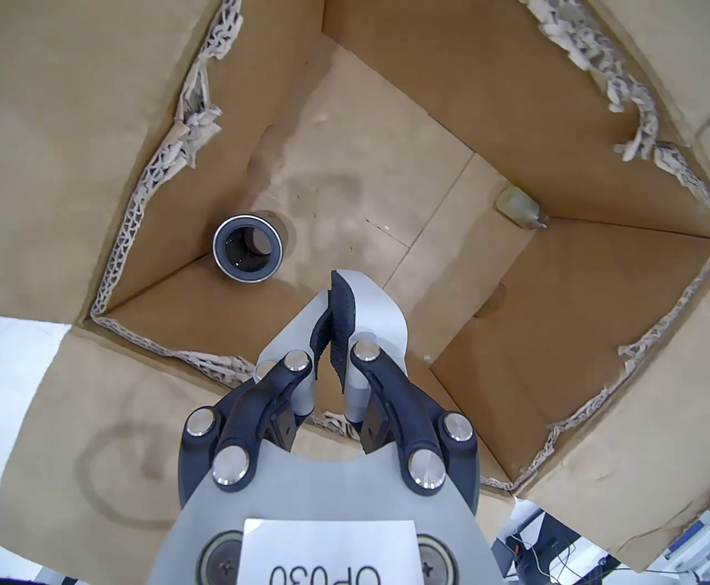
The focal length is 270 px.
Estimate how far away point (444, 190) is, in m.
0.26
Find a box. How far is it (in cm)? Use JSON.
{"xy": [111, 111], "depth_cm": 8.7}
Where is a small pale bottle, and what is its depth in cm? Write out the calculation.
Location: (518, 207)
Edges: (513, 222), (532, 198)
Apparent size = √((532 − 513)² + (222 − 198)²) = 31 px
Physical size ≈ 2.8 cm
Distance = focal length × physical size / apparent size = 270 × 2.8 / 31 = 24.4 cm
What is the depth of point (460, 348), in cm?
30.1
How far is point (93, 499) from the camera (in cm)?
11.9
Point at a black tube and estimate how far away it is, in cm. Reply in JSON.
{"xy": [248, 254], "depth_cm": 22.6}
